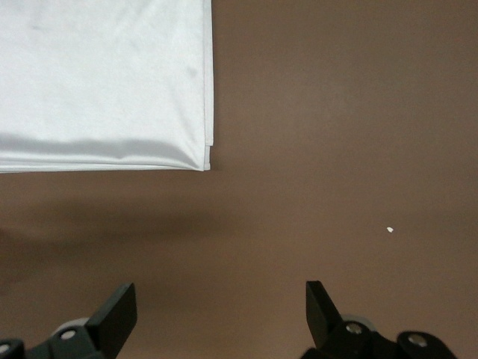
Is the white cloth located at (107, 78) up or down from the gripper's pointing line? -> up
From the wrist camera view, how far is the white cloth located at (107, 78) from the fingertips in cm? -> 40.0
